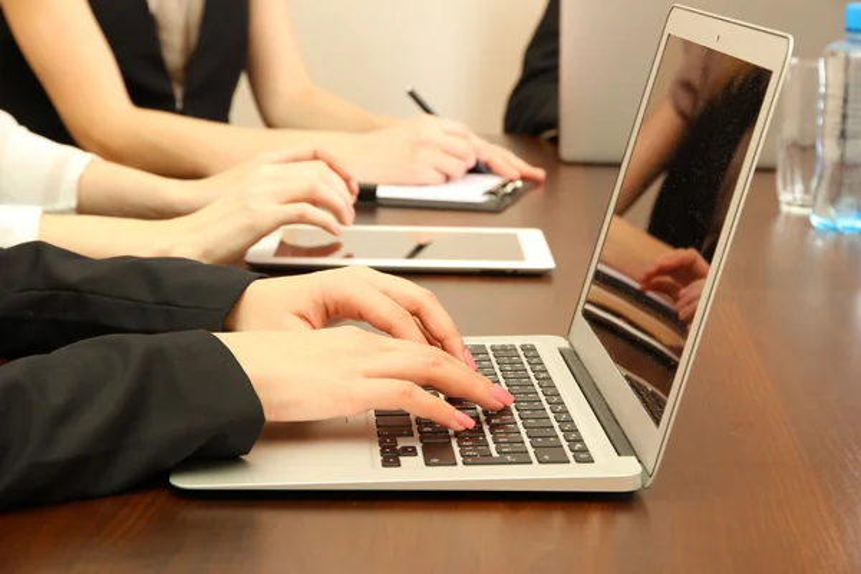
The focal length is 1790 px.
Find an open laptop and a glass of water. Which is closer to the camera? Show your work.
Open laptop: at (610, 330), depth ≈ 110.2 cm
Glass of water: at (798, 137), depth ≈ 158.5 cm
Depths: 110.2 < 158.5
Answer: open laptop
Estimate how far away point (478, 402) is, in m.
1.043
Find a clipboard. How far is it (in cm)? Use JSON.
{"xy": [448, 194], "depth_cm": 159.0}
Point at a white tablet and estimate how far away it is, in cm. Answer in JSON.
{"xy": [406, 248], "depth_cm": 138.7}
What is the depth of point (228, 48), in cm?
192.0
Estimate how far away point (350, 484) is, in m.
0.972
